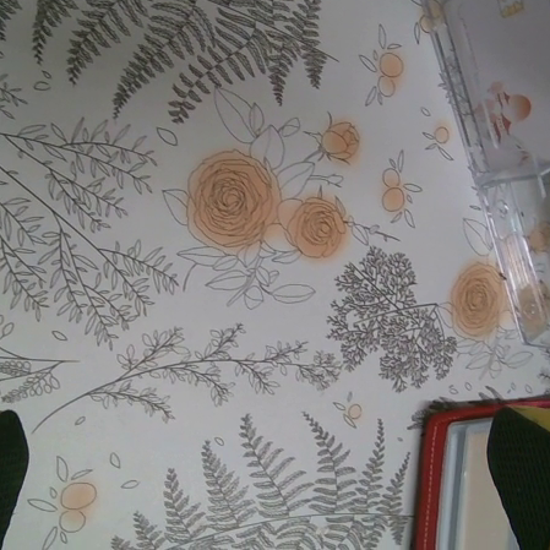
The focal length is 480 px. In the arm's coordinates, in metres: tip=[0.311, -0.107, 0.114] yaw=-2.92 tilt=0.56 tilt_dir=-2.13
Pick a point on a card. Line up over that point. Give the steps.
Card: at (529, 41)
Where the gripper would land: (150, 331)
Gap right in the image ≈ 0.156 m
Gap up in the image ≈ 0.116 m
Image right, in the arm's axes = (cos(yaw), sin(yaw)) = (cos(-2.92), sin(-2.92)) = (-0.976, -0.220)
Image up, in the arm's axes = (-sin(yaw), cos(yaw)) = (0.220, -0.976)
Move = gap right × image right + gap up × image up = 0.156 × (-0.976, -0.220) + 0.116 × (0.220, -0.976) = (-0.127, -0.148) m
Target = tip + move = (0.311, -0.107) + (-0.127, -0.148) = (0.184, -0.255) m
Distance to move = √((-0.127)² + (-0.148)²) = 0.195 m
Lined up to begin with (within 0.02 m)? 0.195 ≥ 0.02, so no
